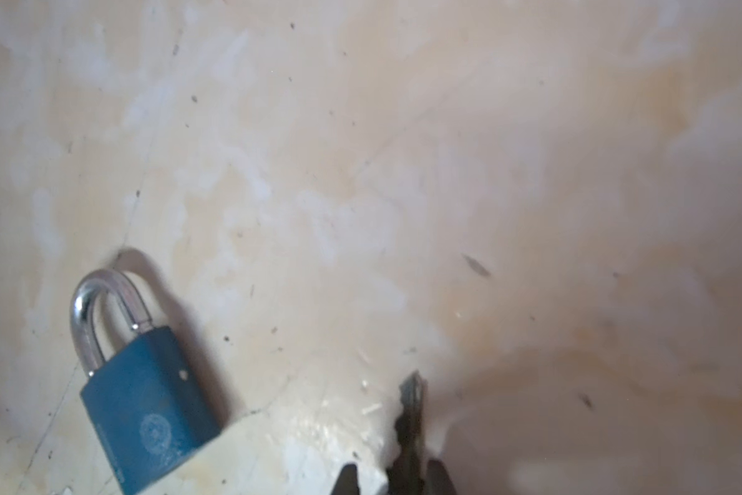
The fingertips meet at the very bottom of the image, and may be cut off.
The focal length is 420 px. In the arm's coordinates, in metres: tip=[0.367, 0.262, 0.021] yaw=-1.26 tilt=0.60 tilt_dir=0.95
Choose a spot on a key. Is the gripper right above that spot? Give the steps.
Key: at (410, 428)
Where the gripper would land: (396, 472)
Offset right in the image ~ 0.004 m
Offset up in the image ~ 0.010 m
Image right, in the arm's axes = (cos(yaw), sin(yaw)) = (cos(-1.26), sin(-1.26)) = (0.306, -0.952)
Image up, in the arm's axes = (-sin(yaw), cos(yaw)) = (0.952, 0.306)
Move = offset right * image right + offset up * image up = 0.004 * (0.306, -0.952) + 0.010 * (0.952, 0.306) = (0.011, -0.001) m
Target = tip + move = (0.367, 0.262) + (0.011, -0.001) = (0.378, 0.261) m
Distance to move = sqrt(0.011**2 + (-0.001)**2) = 0.011 m
Lined up (within 0.02 m)? 0.011 < 0.02, so yes
